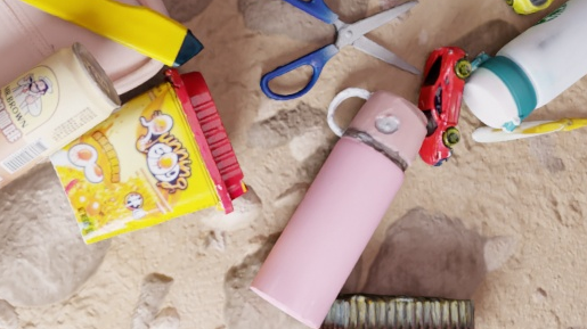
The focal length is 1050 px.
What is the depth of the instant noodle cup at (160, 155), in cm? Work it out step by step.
Endpoints: (66, 196), (225, 129)
Physical size ≈ 13.1 cm
Size in pixels = √((225 − 66)² + (196 − 129)²) = 173 px
Distance = focal length × physical size / size in pixels = 1050 × 13.1 / 173 = 79.5 cm
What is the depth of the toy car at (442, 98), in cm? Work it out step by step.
Endpoints: (452, 46), (430, 166)
Physical size ≈ 10.7 cm
Size in pixels = √((452 − 430)² + (166 − 46)²) = 122 px
Distance = focal length × physical size / size in pixels = 1050 × 10.7 / 122 = 92.1 cm
